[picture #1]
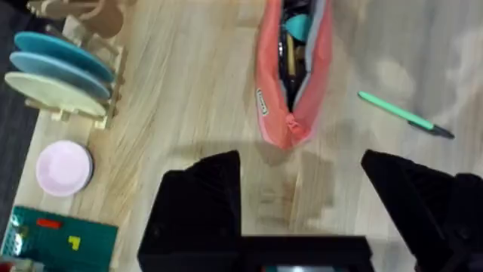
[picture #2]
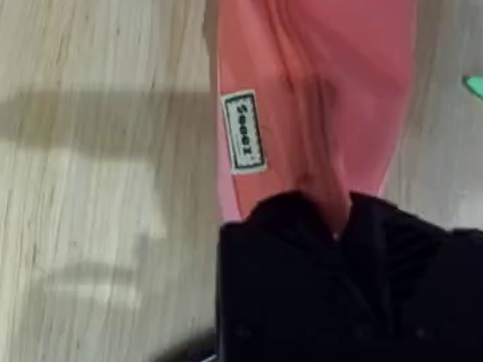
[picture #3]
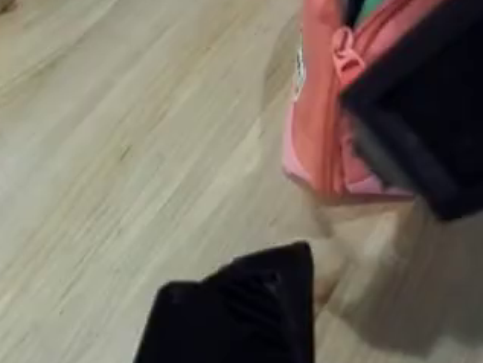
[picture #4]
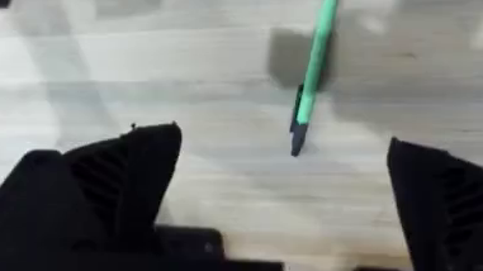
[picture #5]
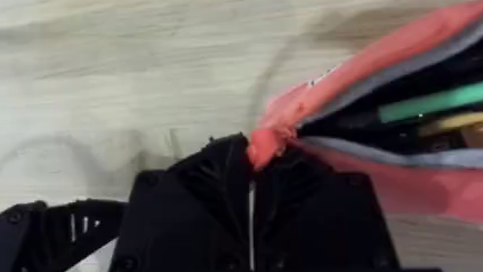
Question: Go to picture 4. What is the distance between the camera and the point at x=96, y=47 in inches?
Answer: roughly 16.8 inches

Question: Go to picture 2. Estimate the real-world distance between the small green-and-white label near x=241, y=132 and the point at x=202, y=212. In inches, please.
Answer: roughly 2.8 inches

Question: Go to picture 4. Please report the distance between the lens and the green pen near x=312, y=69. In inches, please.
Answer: roughly 14.6 inches

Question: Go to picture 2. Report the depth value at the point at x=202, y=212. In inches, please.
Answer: roughly 10.0 inches

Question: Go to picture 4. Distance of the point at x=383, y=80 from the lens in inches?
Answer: roughly 14.3 inches

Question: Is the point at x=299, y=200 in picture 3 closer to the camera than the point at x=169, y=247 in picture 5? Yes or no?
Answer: no

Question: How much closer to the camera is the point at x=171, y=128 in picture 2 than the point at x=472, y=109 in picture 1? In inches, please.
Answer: 5.9 inches

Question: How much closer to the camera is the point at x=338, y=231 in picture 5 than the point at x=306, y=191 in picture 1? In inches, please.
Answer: 10.8 inches

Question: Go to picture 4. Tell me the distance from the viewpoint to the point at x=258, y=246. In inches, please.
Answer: roughly 18.3 inches

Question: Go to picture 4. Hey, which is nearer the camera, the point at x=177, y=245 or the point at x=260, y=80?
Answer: the point at x=260, y=80

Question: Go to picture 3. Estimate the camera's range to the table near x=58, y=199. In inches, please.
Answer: roughly 12.8 inches

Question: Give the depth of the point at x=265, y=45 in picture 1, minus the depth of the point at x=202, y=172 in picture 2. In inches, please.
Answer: 3.1 inches

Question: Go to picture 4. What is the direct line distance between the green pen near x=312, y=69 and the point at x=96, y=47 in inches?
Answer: roughly 7.8 inches

